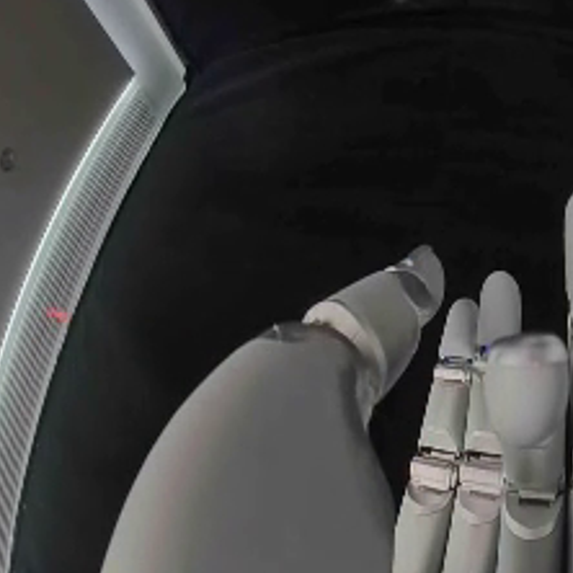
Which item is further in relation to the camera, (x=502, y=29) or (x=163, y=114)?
(x=163, y=114)

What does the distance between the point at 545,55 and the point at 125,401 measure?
1.134 m

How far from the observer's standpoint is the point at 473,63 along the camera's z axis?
0.684m

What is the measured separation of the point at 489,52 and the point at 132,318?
3.236 ft

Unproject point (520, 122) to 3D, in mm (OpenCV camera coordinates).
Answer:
(415, -276, 557)

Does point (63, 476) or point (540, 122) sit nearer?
point (540, 122)

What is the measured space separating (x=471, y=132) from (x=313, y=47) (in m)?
0.601

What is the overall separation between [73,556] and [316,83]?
1116 mm

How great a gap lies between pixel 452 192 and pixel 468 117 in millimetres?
167

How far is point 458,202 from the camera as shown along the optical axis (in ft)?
1.786

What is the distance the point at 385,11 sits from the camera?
0.946 meters

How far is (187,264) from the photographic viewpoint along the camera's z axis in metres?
0.840

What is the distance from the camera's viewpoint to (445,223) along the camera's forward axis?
54.0 cm

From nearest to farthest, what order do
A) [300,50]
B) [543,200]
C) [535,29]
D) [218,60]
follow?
[543,200] → [535,29] → [300,50] → [218,60]

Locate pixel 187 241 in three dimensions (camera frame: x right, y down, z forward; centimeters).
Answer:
(-24.6, -9.4, 88.2)

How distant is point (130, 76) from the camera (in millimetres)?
1308

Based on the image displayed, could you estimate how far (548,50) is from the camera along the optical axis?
61.2 cm

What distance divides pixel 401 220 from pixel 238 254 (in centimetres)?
33.9

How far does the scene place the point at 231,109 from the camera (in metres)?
1.081

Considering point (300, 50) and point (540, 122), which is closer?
point (540, 122)

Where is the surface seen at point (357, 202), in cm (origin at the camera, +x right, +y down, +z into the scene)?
(12.7, -12.7, 65.1)

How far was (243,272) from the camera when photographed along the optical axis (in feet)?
2.371

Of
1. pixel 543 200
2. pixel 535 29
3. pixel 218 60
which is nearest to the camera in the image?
pixel 543 200
